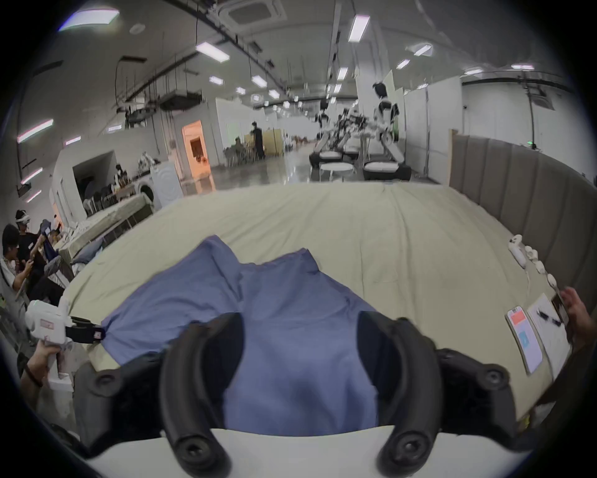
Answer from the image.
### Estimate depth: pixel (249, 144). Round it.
It's 6.3 metres away.

